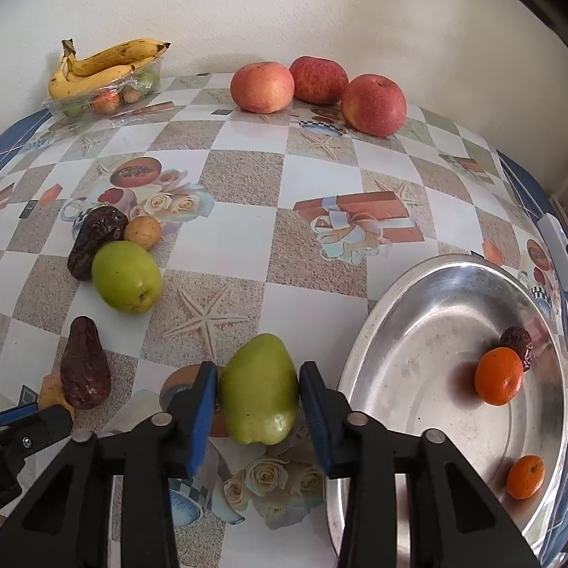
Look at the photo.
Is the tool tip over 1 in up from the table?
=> Nope
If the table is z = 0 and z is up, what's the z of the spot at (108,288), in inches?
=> Its height is 1.1 in.
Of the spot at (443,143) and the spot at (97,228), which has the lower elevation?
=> It's the spot at (443,143).
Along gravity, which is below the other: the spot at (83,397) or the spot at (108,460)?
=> The spot at (83,397) is lower.
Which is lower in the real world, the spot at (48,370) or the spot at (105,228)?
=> The spot at (48,370) is lower.
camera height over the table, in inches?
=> The camera is at 5.8 in.
